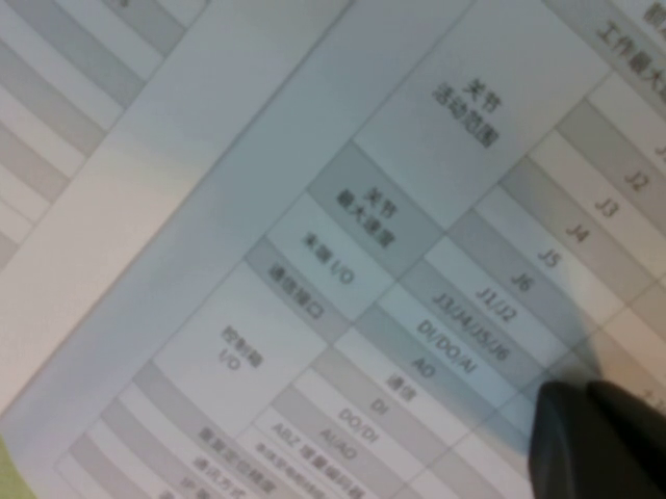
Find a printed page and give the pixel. [313, 207]
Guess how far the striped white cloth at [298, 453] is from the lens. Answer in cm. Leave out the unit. Can't see any striped white cloth
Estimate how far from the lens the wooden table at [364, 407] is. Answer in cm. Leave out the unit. Not in view
